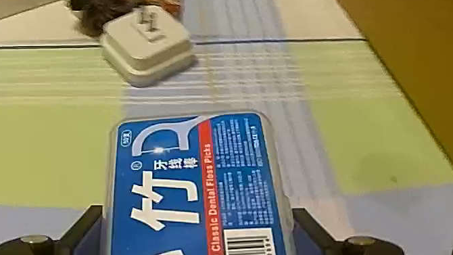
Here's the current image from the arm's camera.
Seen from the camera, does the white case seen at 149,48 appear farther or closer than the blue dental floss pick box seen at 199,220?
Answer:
farther
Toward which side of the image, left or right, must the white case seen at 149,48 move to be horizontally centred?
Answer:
right
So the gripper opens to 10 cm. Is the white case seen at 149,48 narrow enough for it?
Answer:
yep
